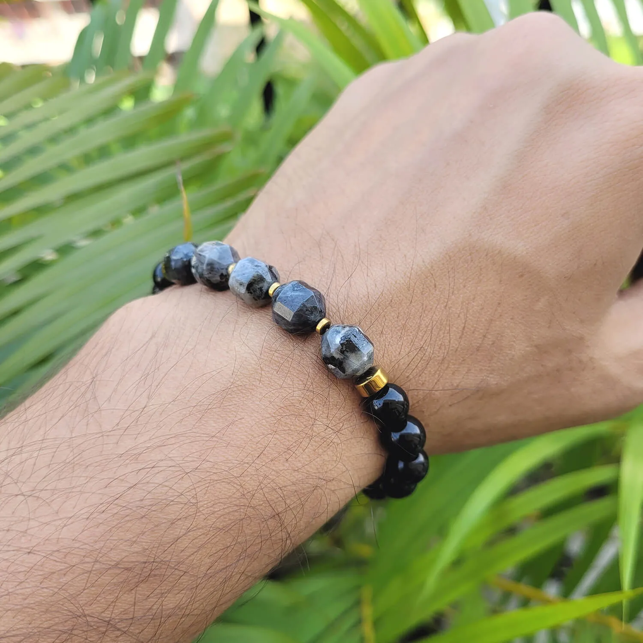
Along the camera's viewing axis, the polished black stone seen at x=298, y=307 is 0.17 m out.
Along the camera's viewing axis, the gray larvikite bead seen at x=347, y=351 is 0.16 m out.
